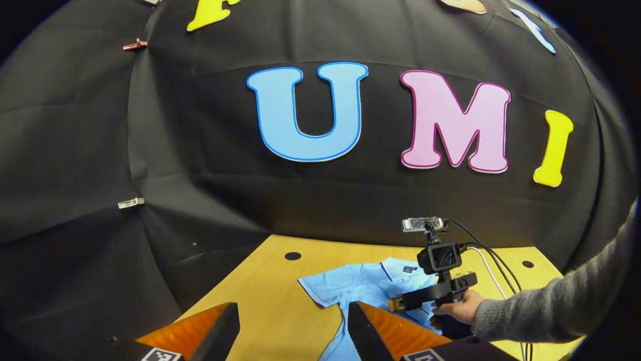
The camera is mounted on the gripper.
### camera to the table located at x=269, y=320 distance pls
15.6 inches

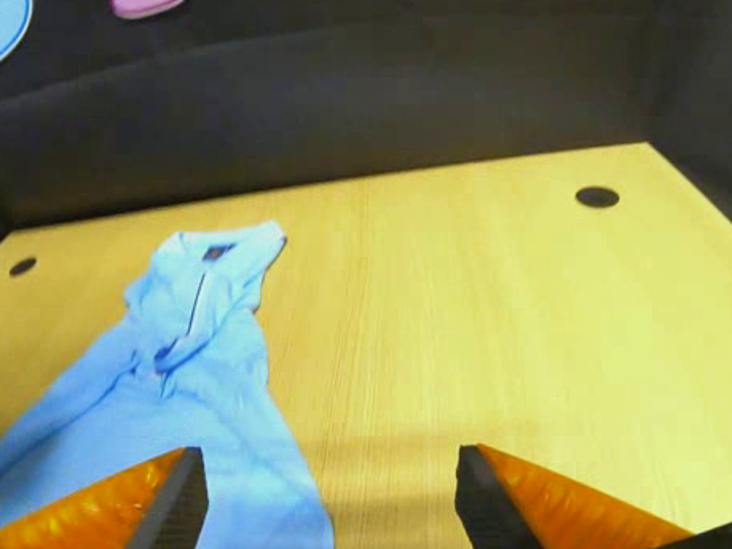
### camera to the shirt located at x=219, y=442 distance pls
14.7 inches

